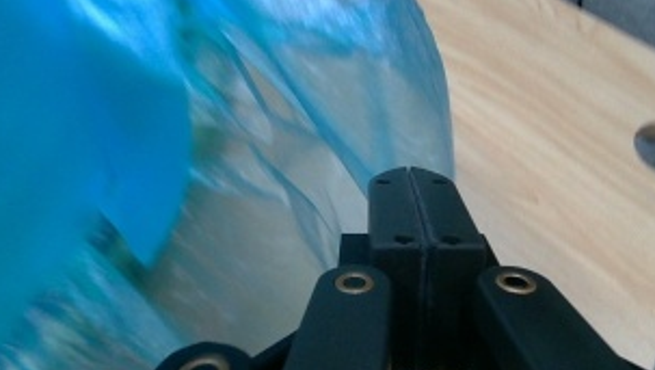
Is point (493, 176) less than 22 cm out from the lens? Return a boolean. false
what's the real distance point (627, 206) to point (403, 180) 25.1 cm
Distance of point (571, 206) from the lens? 30.0 cm
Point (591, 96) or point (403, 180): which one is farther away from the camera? point (591, 96)
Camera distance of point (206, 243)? 30.6 cm
